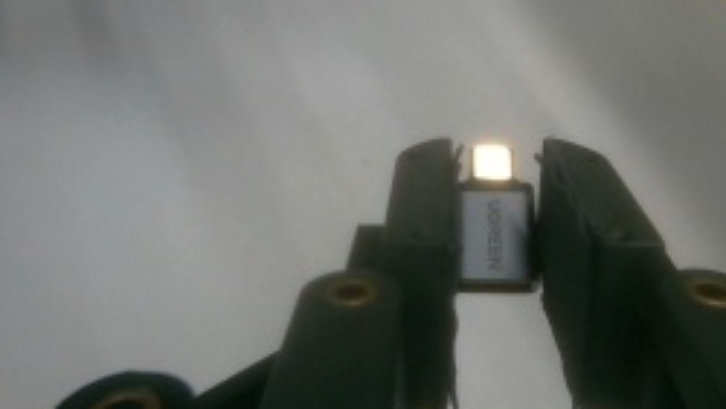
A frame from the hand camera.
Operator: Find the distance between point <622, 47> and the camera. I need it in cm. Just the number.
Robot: 21.5
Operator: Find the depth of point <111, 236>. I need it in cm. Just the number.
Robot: 19.6
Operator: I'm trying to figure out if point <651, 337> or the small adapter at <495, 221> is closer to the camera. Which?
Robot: point <651, 337>
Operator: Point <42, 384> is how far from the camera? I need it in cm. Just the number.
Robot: 17.9
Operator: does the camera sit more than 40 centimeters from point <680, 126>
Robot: No.
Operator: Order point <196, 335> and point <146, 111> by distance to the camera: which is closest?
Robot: point <196, 335>
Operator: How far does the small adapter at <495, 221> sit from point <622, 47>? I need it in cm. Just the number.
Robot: 15.8
